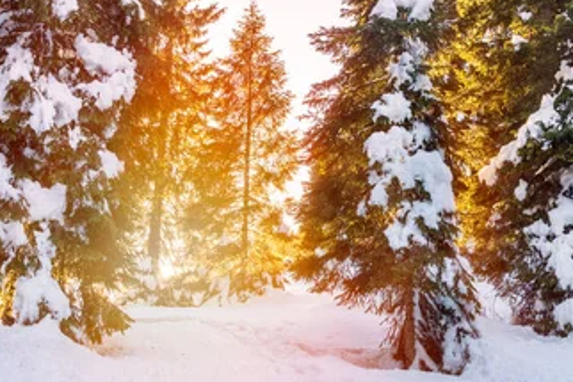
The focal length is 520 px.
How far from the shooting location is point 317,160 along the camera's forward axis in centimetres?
1178

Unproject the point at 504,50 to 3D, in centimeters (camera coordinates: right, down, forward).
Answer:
(571, -368, 1315)

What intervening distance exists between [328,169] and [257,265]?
40.3 feet

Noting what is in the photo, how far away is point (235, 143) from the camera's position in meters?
24.2

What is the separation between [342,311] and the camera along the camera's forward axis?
1755 cm

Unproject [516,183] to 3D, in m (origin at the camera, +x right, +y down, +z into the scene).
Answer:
(5.74, -0.19, 12.77)

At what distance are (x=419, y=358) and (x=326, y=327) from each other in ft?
16.9

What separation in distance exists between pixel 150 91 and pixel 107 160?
2.11 m

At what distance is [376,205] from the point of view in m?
10.0

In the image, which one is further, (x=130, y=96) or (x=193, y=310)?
(x=193, y=310)

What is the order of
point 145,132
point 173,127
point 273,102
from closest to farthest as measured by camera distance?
point 145,132
point 173,127
point 273,102

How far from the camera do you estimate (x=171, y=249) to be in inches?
997

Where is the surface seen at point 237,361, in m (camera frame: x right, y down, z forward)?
(-0.91, 3.23, 10.31)

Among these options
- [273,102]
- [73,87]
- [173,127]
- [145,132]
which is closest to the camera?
[73,87]

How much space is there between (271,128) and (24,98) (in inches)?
668

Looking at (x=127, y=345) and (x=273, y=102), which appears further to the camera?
(x=273, y=102)

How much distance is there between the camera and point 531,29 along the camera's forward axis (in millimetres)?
12680

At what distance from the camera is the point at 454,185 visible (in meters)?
11.2

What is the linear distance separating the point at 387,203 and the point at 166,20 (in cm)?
580

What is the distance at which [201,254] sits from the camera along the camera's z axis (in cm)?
2441

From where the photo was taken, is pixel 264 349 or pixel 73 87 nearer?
pixel 73 87

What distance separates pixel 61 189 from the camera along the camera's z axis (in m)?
8.43

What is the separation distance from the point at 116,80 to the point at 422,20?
6021 millimetres
